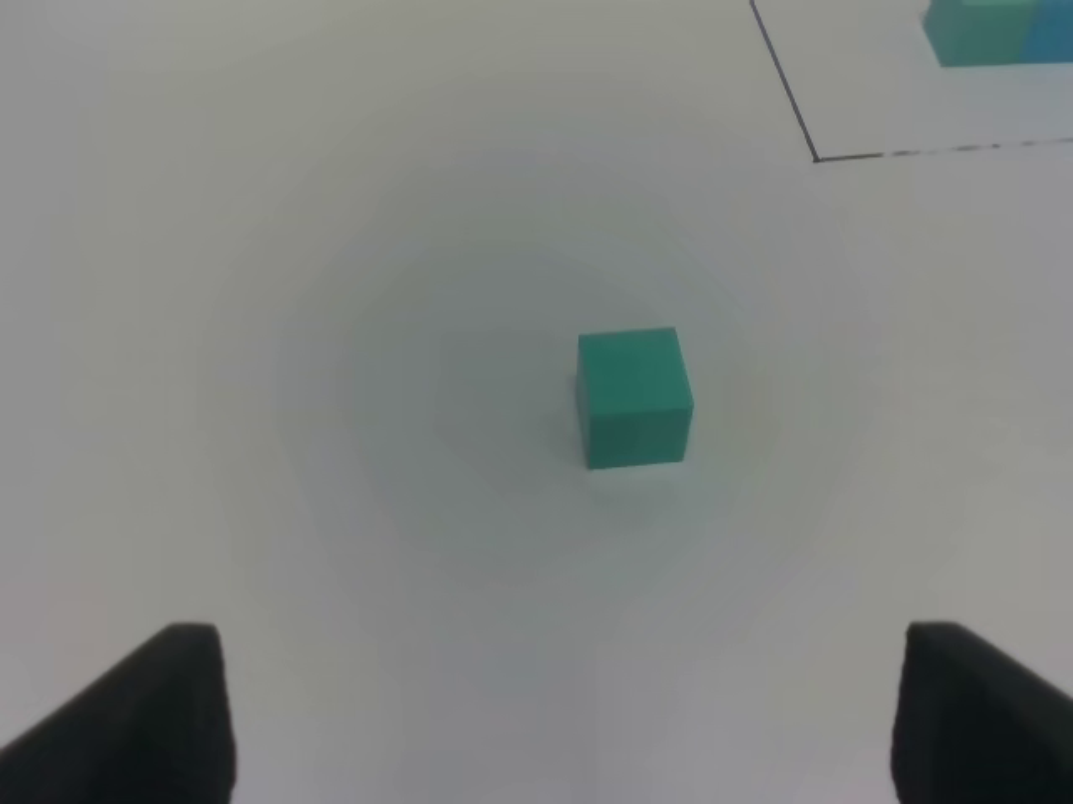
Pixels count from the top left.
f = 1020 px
Q: If you walked around to the far side and faced the camera, would the teal-green block at (969, 32) be on your left or right relative to the teal-green cube at (634, 397)?
A: left
Q: If a loop walks image rows from top to bottom, which of the teal-green cube at (634, 397) or the teal-green block at (969, 32) does it hit last?
A: the teal-green cube
Q: If the image is rotated 180 degrees, which side of the teal-green block at (969, 32) does the teal-green cube at (634, 397) end up on: left or right?
A: right
